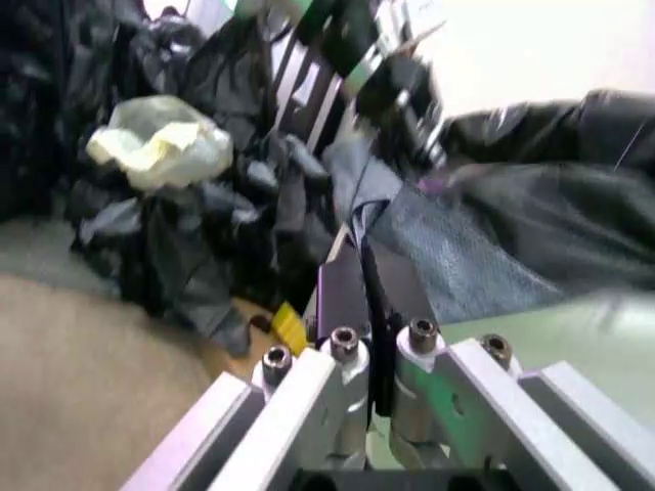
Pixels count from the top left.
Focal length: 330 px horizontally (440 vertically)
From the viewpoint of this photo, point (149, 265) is 24 inches away.
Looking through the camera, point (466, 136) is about 12 inches away.
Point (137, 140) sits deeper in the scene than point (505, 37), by 5 inches.
